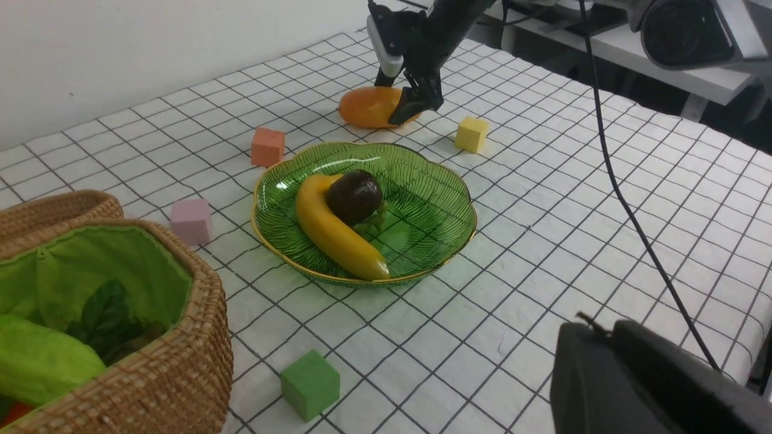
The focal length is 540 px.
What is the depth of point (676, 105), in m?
1.24
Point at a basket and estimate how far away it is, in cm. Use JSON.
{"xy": [161, 392], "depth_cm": 35.0}
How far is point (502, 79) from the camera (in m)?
1.03
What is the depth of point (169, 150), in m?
0.75
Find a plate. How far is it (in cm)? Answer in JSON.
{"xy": [424, 234], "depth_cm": 64.2}
